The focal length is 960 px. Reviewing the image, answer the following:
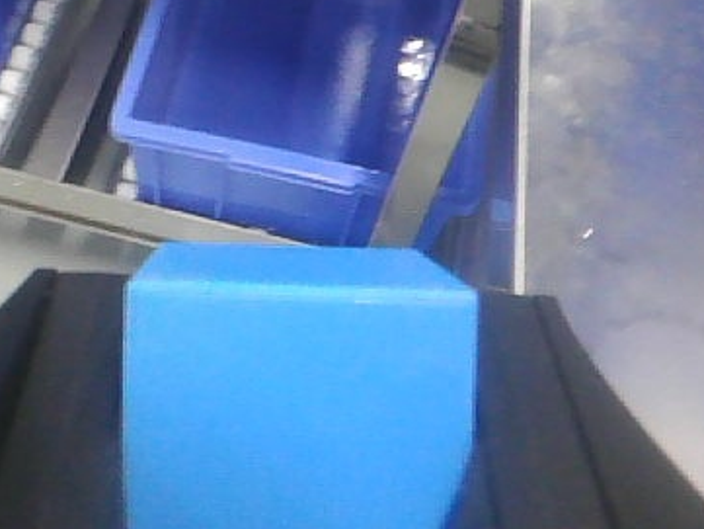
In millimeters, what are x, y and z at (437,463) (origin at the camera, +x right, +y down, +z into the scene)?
(8, 19, 101)

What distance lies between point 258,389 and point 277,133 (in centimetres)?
94.1

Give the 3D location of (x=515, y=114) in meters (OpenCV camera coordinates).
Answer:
(0.066, -0.061, 0.391)

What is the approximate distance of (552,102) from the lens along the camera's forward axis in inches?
15.59

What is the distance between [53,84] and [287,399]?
39.40 inches

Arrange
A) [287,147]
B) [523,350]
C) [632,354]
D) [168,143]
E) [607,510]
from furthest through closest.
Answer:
1. [287,147]
2. [168,143]
3. [632,354]
4. [523,350]
5. [607,510]

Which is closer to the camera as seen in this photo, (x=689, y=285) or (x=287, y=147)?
(x=689, y=285)

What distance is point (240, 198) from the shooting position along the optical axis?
92.3 centimetres

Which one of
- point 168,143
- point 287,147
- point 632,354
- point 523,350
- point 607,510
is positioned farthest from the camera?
point 287,147

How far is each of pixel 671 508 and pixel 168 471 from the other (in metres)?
0.047

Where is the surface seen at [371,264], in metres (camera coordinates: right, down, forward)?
(0.002, 0.000, 0.106)

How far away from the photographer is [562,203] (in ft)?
1.209

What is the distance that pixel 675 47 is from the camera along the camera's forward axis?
43.2 centimetres

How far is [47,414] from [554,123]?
0.325 m

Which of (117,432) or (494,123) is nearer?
(117,432)

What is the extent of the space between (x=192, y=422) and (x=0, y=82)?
101.1 cm

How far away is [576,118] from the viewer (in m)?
0.394

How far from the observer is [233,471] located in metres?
0.100

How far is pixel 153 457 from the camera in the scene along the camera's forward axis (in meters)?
0.099

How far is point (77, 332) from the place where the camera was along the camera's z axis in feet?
0.338

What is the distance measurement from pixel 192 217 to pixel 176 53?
18.0cm

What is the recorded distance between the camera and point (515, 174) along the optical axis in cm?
37.3

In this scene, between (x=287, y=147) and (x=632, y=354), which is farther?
(x=287, y=147)
